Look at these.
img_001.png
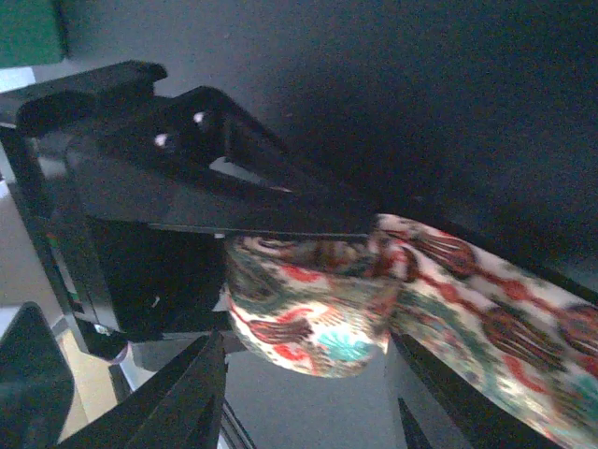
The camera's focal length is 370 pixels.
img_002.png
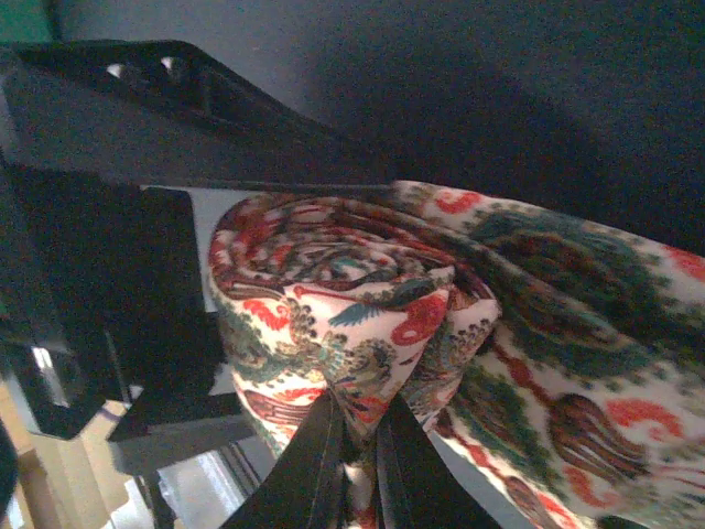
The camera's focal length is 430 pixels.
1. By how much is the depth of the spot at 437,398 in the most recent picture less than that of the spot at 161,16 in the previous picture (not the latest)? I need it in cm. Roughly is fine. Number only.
9
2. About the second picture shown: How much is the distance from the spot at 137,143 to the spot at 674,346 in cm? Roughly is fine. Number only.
11
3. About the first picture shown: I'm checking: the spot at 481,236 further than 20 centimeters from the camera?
no
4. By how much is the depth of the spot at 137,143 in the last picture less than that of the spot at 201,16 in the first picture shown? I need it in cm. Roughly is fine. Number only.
7
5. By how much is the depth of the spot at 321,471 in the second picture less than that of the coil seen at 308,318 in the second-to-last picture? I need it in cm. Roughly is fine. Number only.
4
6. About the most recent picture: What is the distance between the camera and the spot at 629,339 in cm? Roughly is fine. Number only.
8
